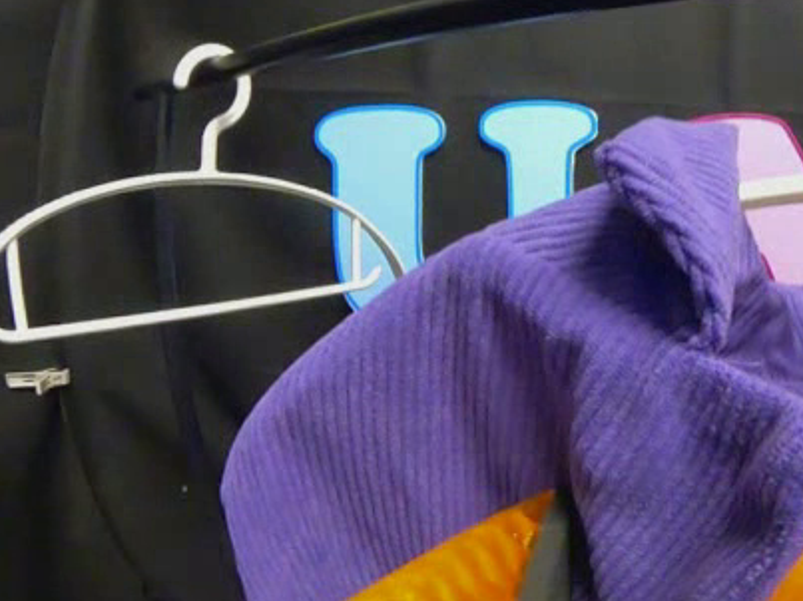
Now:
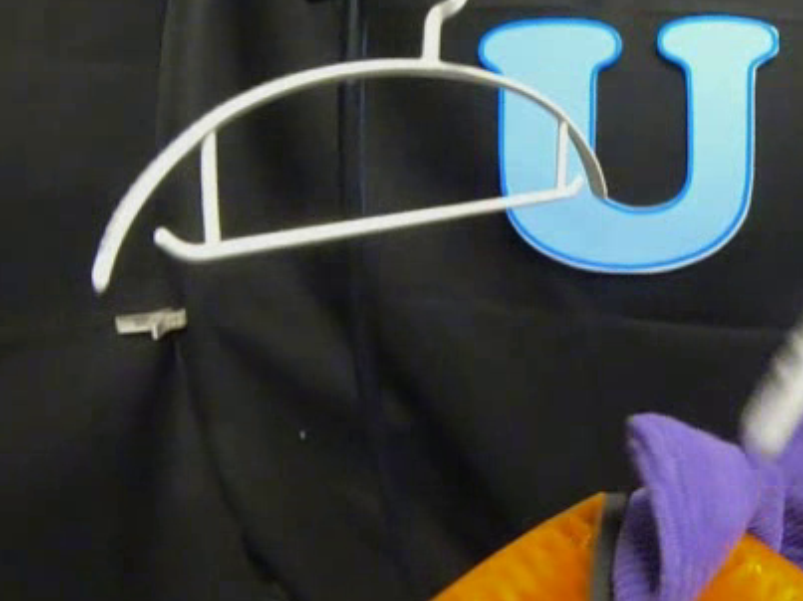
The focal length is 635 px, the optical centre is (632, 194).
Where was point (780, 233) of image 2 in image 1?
hidden
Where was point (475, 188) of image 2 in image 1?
[307, 266]
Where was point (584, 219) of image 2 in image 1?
hidden
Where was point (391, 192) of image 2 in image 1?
[241, 265]
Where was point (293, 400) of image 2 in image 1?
[170, 460]
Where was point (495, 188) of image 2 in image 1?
[324, 266]
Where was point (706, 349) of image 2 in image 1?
hidden
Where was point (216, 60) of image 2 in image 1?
[89, 130]
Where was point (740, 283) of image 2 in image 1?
hidden
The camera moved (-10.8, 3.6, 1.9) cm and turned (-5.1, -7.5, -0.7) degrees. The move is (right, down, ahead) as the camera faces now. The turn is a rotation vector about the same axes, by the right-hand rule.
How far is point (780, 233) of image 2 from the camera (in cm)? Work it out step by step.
In image 1: hidden, so can't triangulate
Depth by eye: about 68.1 cm
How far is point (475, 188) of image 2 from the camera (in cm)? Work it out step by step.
In image 1: (307, 266)
Lens distortion: too large to triangulate
Depth by eye: about 74.2 cm
